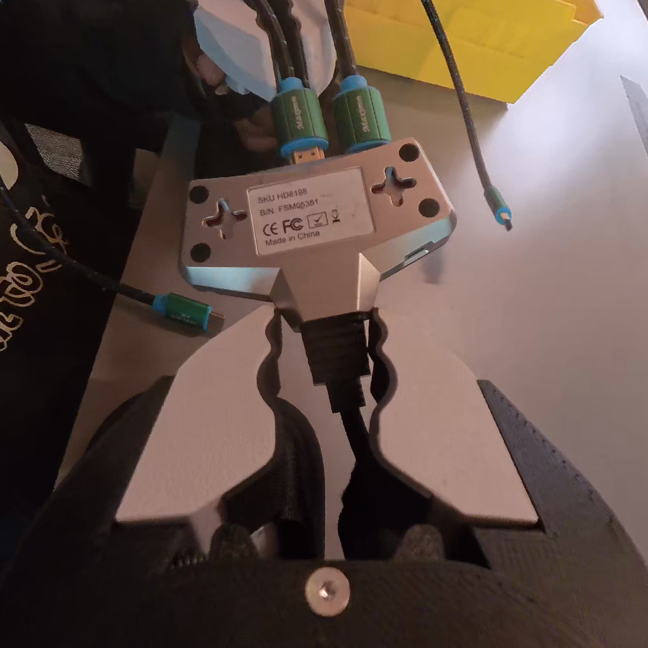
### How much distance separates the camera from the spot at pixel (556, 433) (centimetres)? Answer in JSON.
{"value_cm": 28.5}

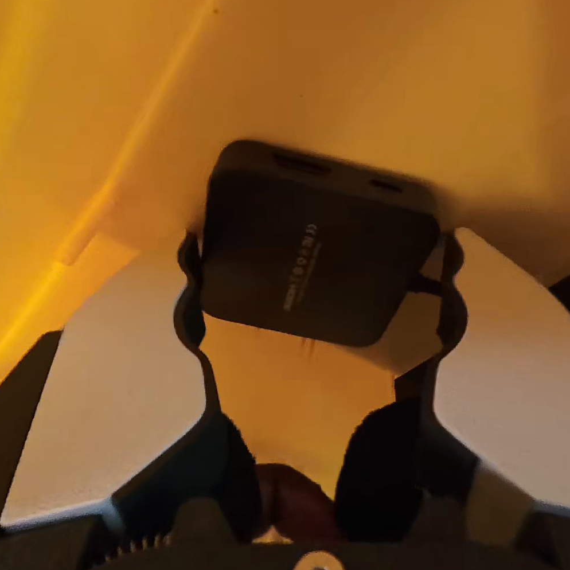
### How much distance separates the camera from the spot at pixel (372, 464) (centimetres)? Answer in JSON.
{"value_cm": 12.8}

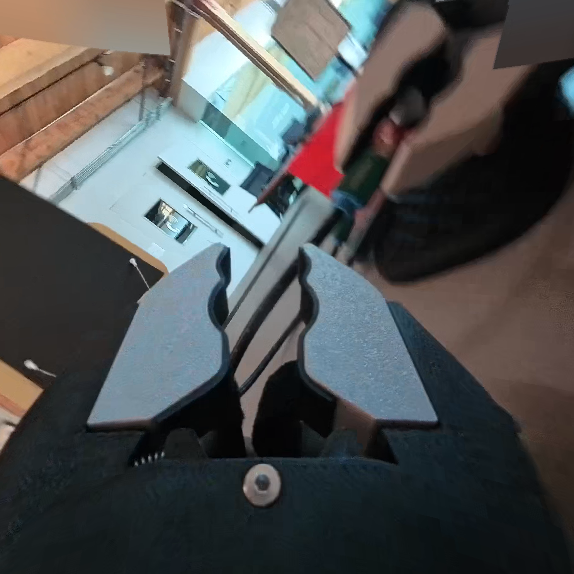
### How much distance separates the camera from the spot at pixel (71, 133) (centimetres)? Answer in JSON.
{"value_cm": 395.9}

